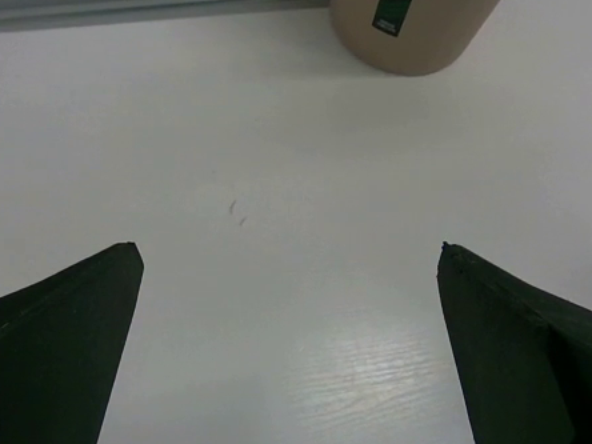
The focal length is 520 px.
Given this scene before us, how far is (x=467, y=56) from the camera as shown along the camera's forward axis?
1.819 feet

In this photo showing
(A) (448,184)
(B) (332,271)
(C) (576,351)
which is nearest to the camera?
(C) (576,351)

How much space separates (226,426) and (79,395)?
31.3 centimetres

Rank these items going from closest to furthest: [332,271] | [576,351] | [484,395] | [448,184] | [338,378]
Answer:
[576,351] < [484,395] < [338,378] < [332,271] < [448,184]

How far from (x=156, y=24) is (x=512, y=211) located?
15.89 inches

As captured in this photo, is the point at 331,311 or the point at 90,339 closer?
the point at 90,339

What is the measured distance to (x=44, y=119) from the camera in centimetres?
48.3

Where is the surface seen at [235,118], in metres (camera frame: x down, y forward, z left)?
(-0.101, 0.501, 0.058)

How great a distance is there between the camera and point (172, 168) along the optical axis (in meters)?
0.476

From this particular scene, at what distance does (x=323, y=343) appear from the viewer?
0.433 m

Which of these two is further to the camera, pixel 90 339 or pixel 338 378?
pixel 338 378

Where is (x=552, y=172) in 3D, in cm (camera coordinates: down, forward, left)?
(-4.9, 51.1, -25.6)

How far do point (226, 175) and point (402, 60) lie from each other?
0.687 feet

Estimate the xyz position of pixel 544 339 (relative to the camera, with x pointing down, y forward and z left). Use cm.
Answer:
(1.9, 8.4, -4.0)

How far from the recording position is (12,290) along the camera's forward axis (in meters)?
0.427

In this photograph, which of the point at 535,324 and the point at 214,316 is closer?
the point at 535,324

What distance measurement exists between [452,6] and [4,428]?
448mm

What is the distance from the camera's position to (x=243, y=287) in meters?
0.444

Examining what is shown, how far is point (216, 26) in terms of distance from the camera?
0.539 meters

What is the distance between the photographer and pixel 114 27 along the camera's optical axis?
52.8 centimetres

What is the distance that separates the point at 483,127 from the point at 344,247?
19.8 cm

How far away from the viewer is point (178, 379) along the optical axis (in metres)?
0.414

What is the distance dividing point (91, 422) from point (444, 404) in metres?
0.360
